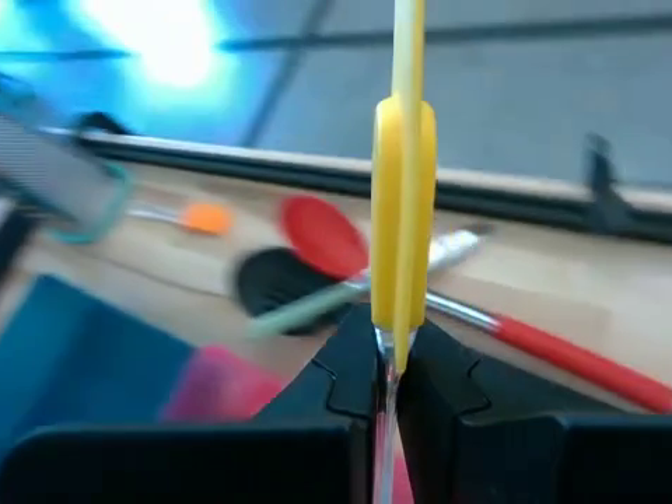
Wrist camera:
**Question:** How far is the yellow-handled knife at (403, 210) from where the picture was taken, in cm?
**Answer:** Somewhere near 7.6cm.

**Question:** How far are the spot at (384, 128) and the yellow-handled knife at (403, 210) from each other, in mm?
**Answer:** Around 14mm, point to point.

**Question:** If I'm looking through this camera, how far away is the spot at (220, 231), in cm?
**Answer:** Its depth is about 50.2cm.

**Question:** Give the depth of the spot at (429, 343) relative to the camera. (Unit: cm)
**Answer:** Depth: 8.2cm.

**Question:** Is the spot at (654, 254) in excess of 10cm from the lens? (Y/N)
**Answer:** Y

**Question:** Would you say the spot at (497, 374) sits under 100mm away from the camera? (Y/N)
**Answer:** Y

